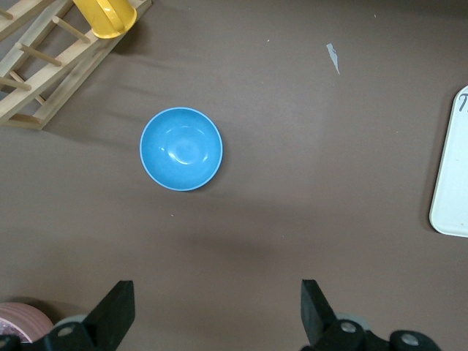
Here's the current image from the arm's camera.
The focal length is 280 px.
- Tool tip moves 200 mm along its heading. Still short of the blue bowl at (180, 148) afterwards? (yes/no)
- yes
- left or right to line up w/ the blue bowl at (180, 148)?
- left
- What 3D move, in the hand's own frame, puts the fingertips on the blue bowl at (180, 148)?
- left by 88 mm / up by 86 mm / forward by 343 mm
